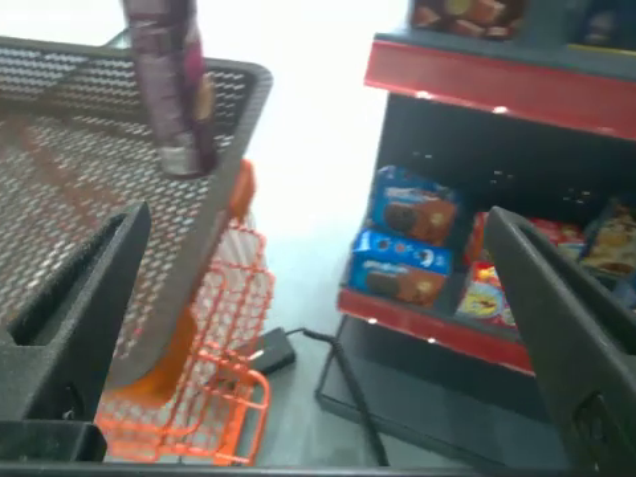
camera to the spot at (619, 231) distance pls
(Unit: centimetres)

Somewhere near 56.5cm.

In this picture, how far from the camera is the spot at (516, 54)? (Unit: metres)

About 0.359m from the camera.

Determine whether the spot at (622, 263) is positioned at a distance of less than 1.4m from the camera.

Yes

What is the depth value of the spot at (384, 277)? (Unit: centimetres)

It's about 64.4cm away.

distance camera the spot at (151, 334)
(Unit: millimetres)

About 272mm from the camera.

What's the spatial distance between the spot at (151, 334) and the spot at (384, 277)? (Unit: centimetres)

Somewhere around 42.4cm.

